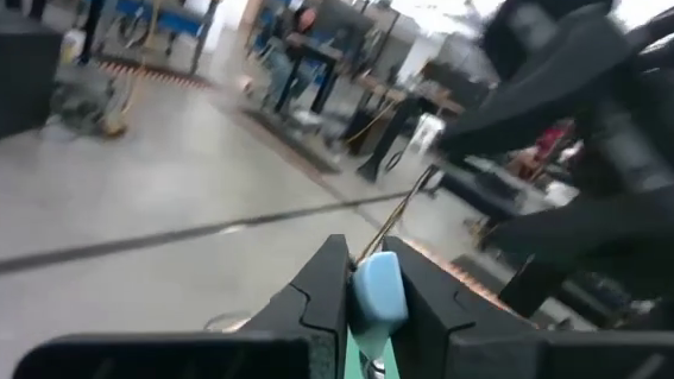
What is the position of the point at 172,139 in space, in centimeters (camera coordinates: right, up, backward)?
(-119.8, 36.5, -278.5)

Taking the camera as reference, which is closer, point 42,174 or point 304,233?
point 42,174

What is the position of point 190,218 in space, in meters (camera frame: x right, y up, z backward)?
(-0.787, -0.153, -2.061)

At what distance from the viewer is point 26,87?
1897mm

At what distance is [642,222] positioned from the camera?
117mm

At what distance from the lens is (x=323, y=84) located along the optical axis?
464.2 centimetres

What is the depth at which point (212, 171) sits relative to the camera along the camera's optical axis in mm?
2638

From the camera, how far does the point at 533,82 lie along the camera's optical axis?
140 mm

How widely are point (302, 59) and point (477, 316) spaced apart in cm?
446.3

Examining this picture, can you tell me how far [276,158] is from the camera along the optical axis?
3.37 metres

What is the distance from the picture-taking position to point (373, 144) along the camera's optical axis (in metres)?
4.32

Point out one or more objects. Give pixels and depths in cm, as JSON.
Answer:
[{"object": "pale blue handle", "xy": [376, 291], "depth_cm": 7.9}]

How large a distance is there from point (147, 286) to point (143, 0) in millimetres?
2719

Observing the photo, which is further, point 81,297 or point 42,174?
point 42,174

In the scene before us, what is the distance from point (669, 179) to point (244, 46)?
593.3cm

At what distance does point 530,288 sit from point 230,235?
1535 mm

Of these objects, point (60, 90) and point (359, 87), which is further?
point (359, 87)

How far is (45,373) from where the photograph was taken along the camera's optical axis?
0.04m
